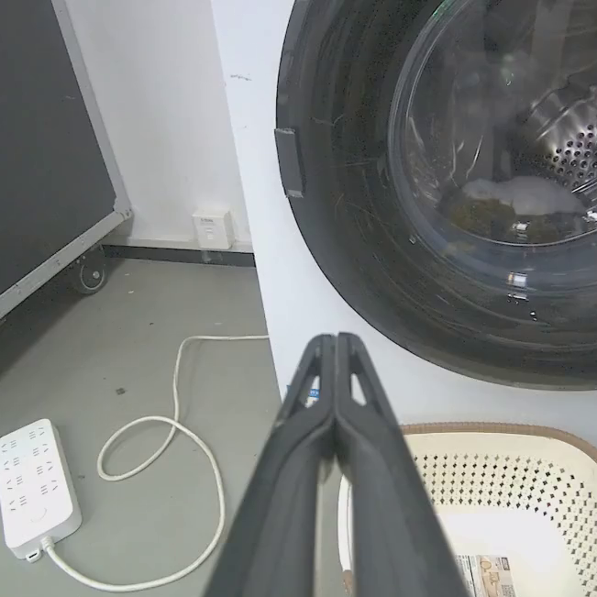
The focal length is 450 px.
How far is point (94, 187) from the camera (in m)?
1.090
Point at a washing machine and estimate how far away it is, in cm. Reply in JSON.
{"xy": [583, 191], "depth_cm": 43.1}
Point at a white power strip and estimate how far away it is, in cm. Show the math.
Location: (37, 493)
Edge pixels: (0, 500), (71, 481)
Size in the image = √((71 − 0)² + (500 − 481)²) = 73 px
Physical size ≈ 10.6 cm
Distance from the camera = focal length × physical size / size in the image = 450 × 10.6 / 73 = 65.3 cm
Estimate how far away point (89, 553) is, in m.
0.616
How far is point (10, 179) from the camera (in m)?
0.850
